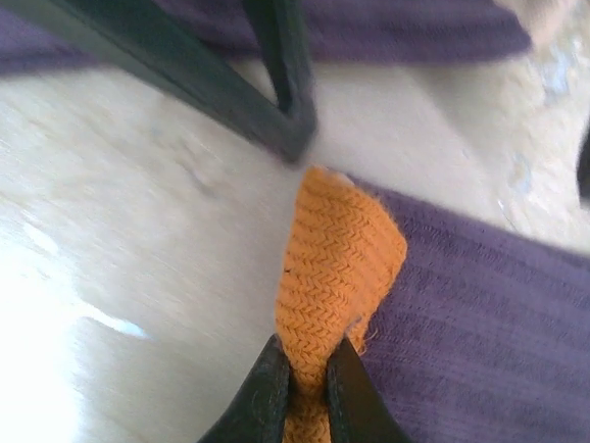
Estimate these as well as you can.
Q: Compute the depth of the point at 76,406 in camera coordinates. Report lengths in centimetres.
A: 9.6
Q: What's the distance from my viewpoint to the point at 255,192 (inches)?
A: 4.4
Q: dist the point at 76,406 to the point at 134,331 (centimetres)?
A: 2.1
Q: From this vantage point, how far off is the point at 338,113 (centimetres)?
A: 12.1
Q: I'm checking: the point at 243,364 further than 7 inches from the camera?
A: No
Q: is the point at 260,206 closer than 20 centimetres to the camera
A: Yes
